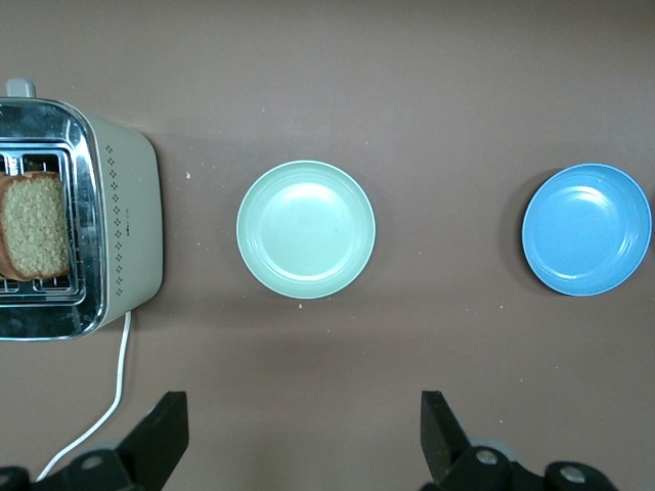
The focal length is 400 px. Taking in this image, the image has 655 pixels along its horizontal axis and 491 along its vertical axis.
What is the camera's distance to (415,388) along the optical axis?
2.068 feet

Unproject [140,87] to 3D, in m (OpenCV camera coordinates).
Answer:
(-0.270, -0.231, 0.558)

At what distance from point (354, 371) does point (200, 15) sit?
22.41 inches

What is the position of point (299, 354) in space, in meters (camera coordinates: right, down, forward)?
(-0.049, 0.163, 0.616)

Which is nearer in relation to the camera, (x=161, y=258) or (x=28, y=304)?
(x=28, y=304)

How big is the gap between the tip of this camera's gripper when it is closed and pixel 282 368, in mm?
474

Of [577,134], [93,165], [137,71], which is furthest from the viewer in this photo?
[577,134]

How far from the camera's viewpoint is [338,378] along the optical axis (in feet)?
2.044

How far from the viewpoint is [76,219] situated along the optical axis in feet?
1.322

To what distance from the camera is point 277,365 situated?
0.616m

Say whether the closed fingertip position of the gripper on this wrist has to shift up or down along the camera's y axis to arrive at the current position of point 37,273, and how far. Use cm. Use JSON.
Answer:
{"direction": "up", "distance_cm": 3.9}

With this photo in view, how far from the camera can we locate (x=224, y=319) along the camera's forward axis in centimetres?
60.4

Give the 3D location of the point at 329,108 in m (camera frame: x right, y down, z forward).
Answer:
(-0.003, -0.204, 0.574)

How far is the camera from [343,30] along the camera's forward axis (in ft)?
1.842

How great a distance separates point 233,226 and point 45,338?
26.7 centimetres

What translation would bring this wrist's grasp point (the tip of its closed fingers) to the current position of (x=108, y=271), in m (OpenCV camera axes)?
(-0.228, -0.039, 0.260)

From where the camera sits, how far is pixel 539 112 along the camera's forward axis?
0.588 metres

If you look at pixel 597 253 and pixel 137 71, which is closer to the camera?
pixel 137 71

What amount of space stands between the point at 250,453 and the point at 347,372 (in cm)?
20.5

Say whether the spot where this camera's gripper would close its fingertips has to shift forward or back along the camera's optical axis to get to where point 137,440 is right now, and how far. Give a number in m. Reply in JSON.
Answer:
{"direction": "back", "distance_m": 0.049}

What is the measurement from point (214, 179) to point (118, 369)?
0.326 metres

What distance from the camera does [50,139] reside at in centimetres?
38.9

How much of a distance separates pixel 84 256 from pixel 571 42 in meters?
0.705

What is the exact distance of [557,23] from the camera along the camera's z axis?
574 mm

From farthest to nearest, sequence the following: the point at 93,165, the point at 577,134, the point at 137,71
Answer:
the point at 577,134
the point at 137,71
the point at 93,165

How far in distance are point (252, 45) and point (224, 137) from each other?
0.135m

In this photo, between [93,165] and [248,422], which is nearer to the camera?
[93,165]
